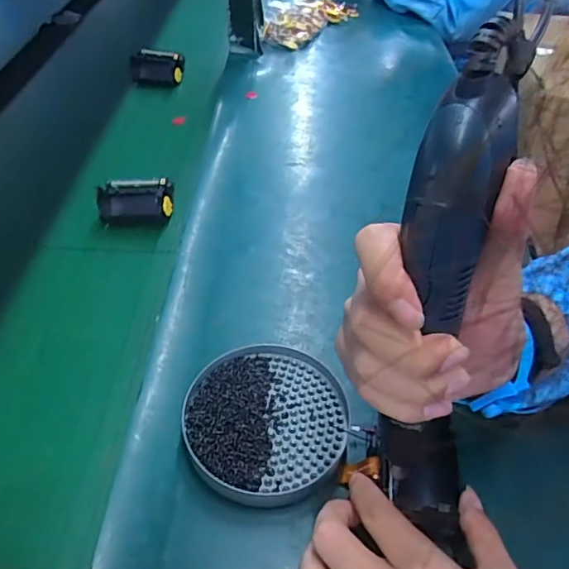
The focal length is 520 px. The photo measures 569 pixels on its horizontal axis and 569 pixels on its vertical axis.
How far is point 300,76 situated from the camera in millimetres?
788

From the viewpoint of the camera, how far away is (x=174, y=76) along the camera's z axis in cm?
76.7

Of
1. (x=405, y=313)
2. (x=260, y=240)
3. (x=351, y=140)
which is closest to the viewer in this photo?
(x=405, y=313)

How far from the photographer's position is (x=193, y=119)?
71.8cm

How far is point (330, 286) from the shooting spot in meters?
0.481

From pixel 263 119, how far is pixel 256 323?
350 mm

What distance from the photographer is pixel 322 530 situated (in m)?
0.286

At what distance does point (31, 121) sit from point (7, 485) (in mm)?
506

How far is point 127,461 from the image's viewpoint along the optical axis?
36.0 cm

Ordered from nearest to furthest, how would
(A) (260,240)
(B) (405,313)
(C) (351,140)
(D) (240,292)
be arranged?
(B) (405,313)
(D) (240,292)
(A) (260,240)
(C) (351,140)

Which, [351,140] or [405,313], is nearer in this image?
[405,313]

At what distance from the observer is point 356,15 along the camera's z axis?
3.187 feet

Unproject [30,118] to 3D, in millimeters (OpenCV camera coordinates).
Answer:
(-341, -222, 702)

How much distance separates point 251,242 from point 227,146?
0.575 feet

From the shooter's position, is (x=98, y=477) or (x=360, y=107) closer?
(x=98, y=477)

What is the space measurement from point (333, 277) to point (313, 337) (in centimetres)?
7.6

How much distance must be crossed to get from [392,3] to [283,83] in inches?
14.99

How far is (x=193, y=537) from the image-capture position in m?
0.325

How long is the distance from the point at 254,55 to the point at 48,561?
2.374 ft

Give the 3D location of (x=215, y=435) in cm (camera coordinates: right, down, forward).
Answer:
(-4.6, 10.1, 35.3)

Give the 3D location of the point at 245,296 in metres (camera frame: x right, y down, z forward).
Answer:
(-0.035, 0.011, 0.468)

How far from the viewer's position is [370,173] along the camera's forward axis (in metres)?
0.623

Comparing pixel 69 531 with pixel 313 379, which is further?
pixel 313 379
